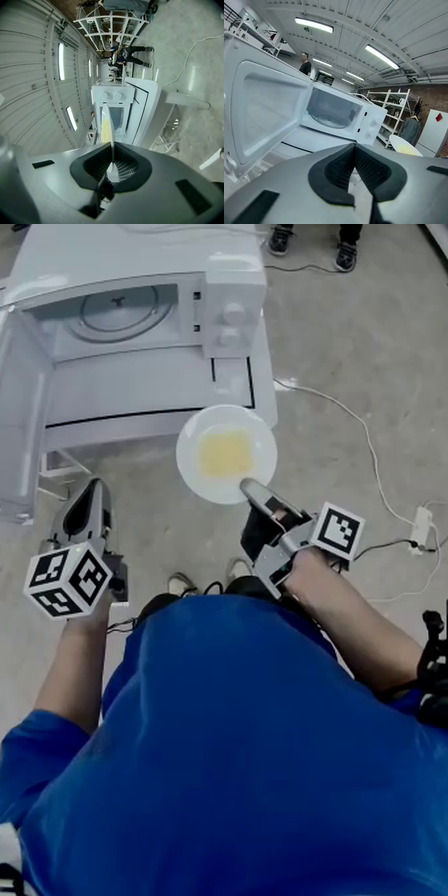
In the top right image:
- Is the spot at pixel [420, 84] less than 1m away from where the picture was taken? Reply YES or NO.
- NO.
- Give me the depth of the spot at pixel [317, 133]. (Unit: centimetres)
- About 44cm.
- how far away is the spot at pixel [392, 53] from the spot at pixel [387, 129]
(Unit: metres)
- About 2.44m.
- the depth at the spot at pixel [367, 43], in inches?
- About 75in.
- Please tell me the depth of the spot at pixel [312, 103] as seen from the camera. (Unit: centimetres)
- About 64cm.
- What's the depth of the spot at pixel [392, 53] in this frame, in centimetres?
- About 172cm.
